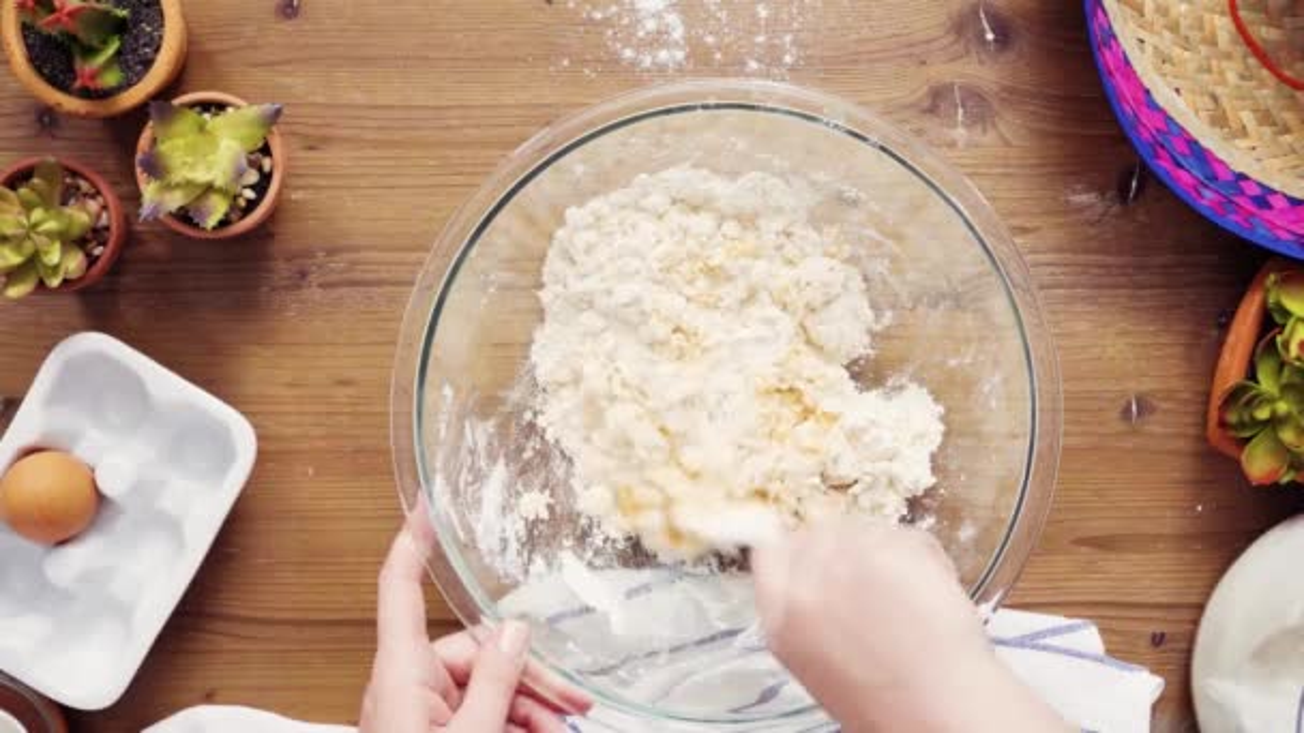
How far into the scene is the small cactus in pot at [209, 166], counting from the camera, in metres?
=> 0.839 m
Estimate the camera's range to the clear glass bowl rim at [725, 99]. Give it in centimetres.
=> 86.0 cm
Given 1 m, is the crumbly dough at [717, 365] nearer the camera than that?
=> yes
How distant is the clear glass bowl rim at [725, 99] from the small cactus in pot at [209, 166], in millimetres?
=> 232 mm
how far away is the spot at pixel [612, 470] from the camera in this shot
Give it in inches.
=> 33.4 in
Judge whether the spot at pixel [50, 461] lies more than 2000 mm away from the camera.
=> no
